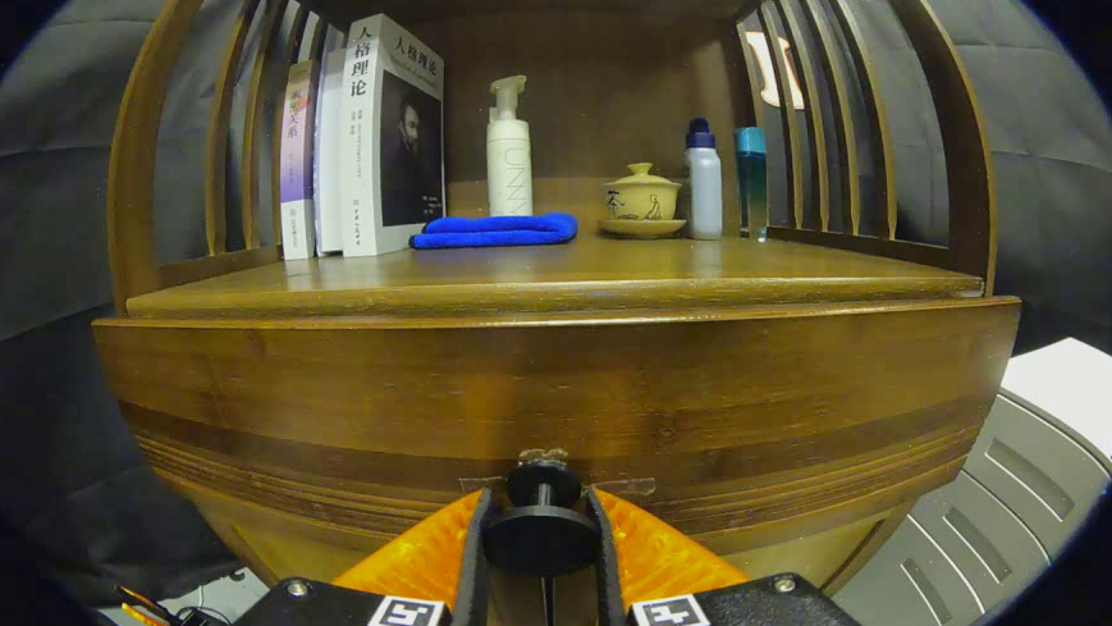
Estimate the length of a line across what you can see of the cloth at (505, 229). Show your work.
Real size ≈ 13.5 cm
Edge pixels: (421, 233), (575, 227)
Apparent size = √((575 − 421)² + (233 − 227)²) = 154 px
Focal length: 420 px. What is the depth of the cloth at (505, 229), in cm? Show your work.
Depth = focal length × real size / apparent size = 420 × 13.5 / 154 = 36.8 cm
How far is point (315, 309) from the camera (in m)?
0.16
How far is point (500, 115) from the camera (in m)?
0.37
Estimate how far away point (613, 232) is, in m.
0.40
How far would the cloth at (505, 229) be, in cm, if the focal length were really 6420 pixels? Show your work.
Depth = focal length × real size / apparent size = 6420 × 13.5 / 154 = 562.8 cm
